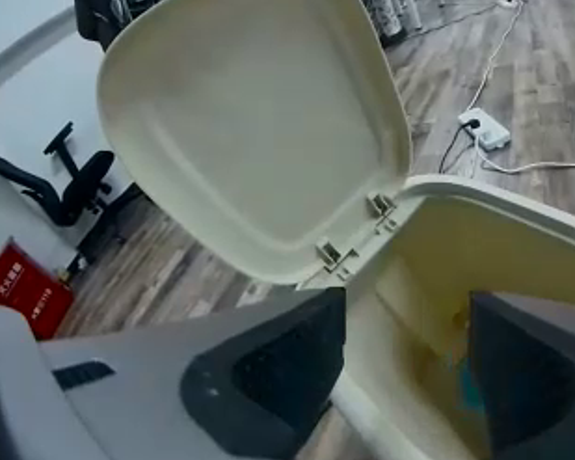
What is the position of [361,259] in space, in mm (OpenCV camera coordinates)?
(70, 31, 273)

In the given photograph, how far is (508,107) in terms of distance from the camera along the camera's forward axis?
752 millimetres

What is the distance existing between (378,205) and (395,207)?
1.8 cm

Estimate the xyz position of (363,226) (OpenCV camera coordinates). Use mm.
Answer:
(77, -2, 286)

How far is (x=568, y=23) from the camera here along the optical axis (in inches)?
29.68

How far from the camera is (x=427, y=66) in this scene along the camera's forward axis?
1.298 meters

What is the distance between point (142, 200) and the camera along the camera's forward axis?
2349 millimetres

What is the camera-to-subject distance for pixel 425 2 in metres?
2.357

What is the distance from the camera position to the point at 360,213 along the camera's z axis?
28.5cm

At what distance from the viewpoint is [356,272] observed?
272mm

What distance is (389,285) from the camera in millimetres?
303

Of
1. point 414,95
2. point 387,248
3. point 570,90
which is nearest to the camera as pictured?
point 387,248

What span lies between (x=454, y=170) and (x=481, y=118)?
277 millimetres

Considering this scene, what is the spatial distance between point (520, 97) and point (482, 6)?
174.7 centimetres

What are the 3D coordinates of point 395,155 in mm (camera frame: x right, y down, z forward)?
(110, -76, 269)

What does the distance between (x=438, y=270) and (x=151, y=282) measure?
1436 millimetres

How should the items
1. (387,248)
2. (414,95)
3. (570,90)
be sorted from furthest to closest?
(414,95)
(570,90)
(387,248)

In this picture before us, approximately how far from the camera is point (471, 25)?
135.0 centimetres

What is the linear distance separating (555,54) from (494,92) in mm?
458

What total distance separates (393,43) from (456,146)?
161.9cm

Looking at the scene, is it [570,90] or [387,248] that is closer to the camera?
[387,248]
